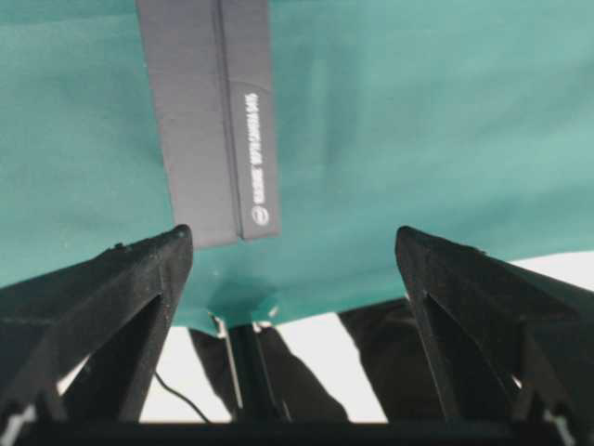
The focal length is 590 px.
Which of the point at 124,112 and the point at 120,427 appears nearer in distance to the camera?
the point at 120,427

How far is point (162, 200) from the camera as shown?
38.9cm

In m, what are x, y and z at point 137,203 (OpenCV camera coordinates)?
(-0.098, -0.010, 0.386)

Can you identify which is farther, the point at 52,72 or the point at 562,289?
the point at 52,72

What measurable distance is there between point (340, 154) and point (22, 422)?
333mm

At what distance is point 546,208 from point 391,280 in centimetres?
14.3

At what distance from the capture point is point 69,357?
0.097 meters

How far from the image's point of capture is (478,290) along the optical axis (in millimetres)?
107

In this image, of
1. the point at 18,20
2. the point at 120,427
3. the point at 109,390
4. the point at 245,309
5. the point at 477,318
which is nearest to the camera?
the point at 120,427

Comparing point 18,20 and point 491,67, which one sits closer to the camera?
point 18,20

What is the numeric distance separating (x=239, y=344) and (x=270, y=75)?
0.217m

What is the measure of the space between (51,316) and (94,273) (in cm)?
2.4

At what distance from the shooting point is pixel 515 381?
0.092 m

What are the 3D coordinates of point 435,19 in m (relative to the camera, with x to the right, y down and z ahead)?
(0.092, -0.123, 0.365)

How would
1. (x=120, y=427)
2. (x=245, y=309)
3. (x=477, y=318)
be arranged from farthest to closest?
(x=245, y=309) > (x=477, y=318) > (x=120, y=427)

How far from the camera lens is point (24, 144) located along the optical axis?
13.65 inches

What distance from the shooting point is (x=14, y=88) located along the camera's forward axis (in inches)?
12.89

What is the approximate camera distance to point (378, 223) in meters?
0.444

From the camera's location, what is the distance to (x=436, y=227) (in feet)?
1.516

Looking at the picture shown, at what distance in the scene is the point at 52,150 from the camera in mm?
353

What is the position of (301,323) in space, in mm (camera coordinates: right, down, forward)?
(11, 83, 472)

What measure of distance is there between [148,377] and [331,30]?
0.268 m

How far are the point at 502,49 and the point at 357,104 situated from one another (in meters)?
0.103
